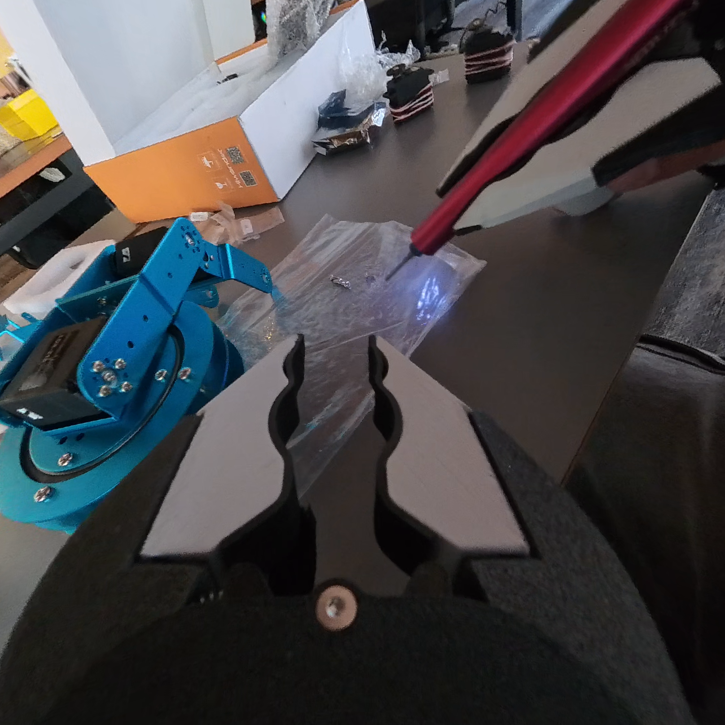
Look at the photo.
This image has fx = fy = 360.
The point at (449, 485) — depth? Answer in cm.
Roughly 7.5 cm.

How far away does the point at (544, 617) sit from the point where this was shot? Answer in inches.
Roughly 2.1 in.

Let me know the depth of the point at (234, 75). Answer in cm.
Roughly 59.9 cm.

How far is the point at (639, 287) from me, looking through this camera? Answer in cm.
Roughly 20.0 cm.

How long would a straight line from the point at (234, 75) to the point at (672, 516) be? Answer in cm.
Roughly 80.8 cm.

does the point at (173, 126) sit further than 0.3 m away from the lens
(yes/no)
Yes.

